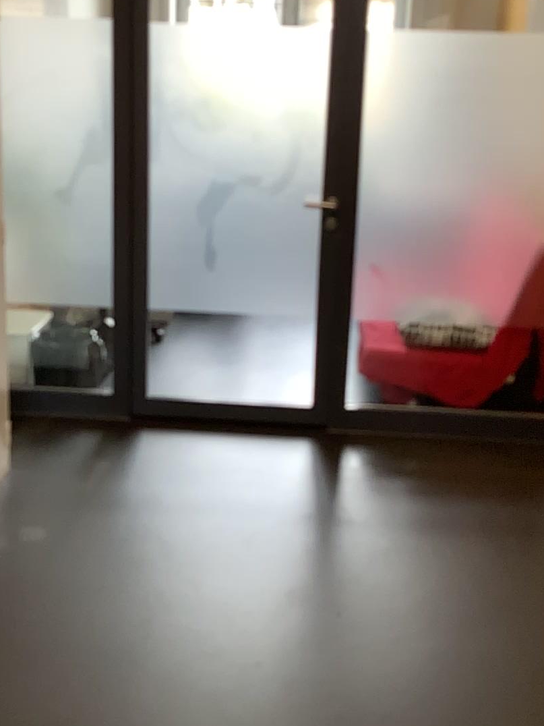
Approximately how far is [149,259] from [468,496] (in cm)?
170

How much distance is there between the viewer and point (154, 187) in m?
4.53

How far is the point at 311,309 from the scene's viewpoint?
4.62 m

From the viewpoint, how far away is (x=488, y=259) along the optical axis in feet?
14.9

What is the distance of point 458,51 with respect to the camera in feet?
14.1

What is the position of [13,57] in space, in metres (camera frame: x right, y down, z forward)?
(-1.09, -1.29, 4.39)

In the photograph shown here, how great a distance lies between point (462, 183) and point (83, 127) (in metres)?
1.63

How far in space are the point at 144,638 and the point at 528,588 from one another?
4.02 ft

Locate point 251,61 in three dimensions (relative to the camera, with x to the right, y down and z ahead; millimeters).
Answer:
(-89, -1260, 4362)

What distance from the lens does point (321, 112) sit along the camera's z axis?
439 centimetres

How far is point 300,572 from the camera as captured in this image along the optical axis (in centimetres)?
345

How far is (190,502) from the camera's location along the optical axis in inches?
155

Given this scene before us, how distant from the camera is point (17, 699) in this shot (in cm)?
275

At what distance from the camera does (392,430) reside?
4.66 metres

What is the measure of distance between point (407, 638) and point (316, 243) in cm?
194

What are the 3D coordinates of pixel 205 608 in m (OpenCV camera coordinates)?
(-0.20, 0.73, 3.22)
